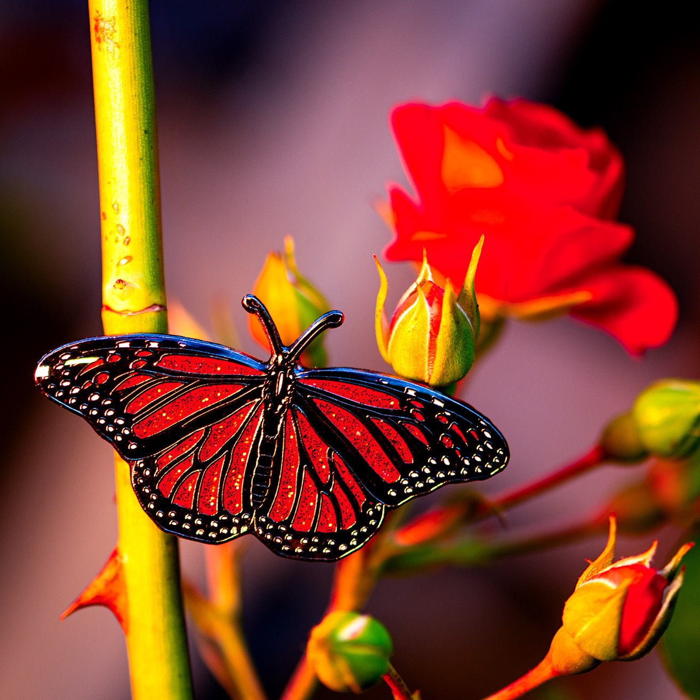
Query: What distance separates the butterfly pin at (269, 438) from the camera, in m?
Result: 0.101 meters
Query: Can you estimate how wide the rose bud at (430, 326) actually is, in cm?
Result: 1.0 centimeters
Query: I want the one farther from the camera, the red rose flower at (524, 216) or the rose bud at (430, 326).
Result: the red rose flower
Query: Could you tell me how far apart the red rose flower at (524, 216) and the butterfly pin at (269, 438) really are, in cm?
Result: 4.7 centimeters
